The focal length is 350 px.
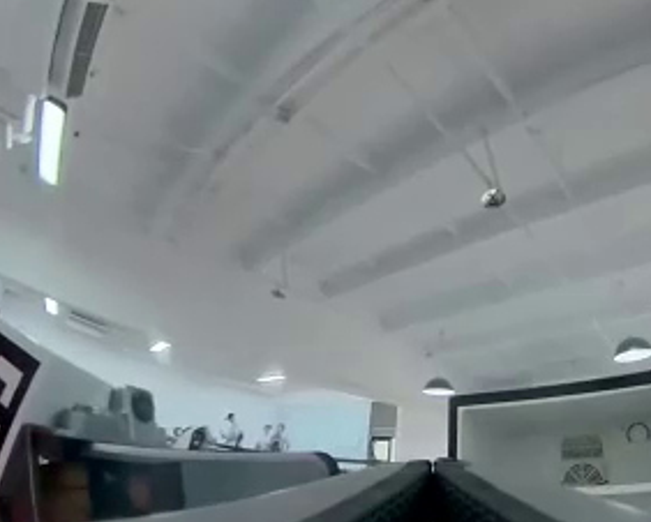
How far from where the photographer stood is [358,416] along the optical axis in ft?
21.49

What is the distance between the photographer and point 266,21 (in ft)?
7.54

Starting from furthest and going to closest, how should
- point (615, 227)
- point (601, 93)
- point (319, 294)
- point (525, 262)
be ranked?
1. point (319, 294)
2. point (525, 262)
3. point (615, 227)
4. point (601, 93)

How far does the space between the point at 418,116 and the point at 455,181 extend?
91.7cm

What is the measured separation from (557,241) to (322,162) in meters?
2.99

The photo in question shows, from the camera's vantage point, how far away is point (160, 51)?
8.474 feet

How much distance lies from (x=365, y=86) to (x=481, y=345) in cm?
516.6

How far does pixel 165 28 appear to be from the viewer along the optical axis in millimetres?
2406

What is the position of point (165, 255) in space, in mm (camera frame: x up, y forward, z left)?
(95, 4964, 2239)

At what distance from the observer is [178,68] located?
8.861 ft

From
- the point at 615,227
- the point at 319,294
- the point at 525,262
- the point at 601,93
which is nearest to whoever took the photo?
the point at 601,93

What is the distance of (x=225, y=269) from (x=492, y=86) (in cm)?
422.2

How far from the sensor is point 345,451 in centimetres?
628.6

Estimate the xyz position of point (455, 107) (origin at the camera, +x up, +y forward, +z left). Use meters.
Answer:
(1.306, 2.648, -1.017)

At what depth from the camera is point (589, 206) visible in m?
3.08

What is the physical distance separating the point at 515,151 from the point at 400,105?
3.894ft

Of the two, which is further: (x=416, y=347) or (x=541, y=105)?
(x=416, y=347)

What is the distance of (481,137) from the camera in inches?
104.21

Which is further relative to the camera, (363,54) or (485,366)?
(485,366)

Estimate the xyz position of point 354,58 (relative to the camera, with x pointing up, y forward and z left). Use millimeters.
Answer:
(1409, 2301, -137)

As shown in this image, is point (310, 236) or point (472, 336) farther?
point (472, 336)

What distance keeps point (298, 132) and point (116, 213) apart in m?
2.87

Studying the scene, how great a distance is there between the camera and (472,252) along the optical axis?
4.31 metres
